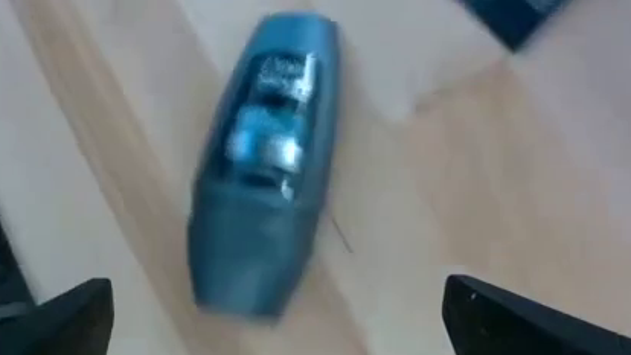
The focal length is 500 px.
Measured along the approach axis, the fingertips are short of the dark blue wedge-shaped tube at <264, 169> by 0.06 m.
